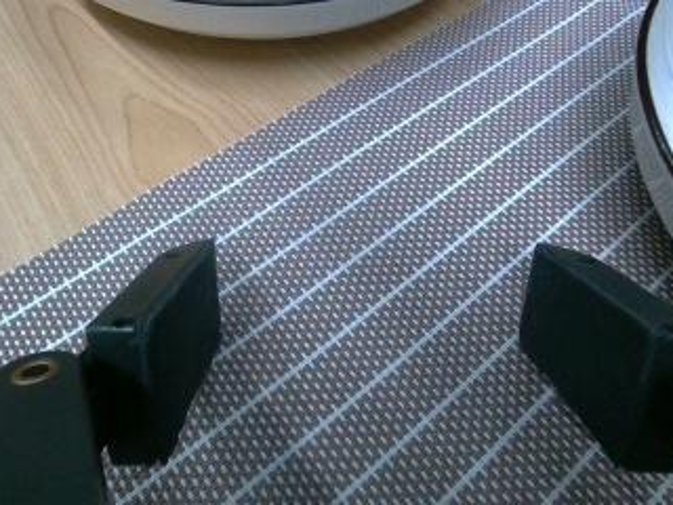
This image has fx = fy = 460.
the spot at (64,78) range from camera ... 14.4 cm.
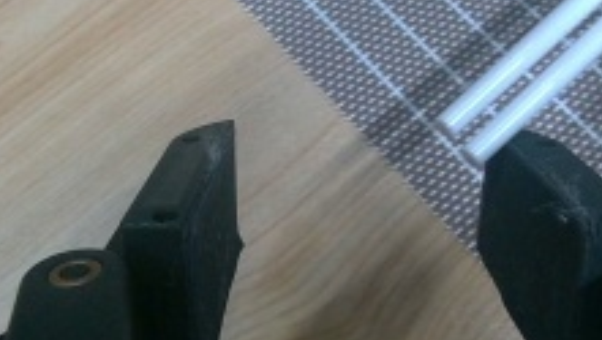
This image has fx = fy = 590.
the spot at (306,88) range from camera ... 13.6 cm.
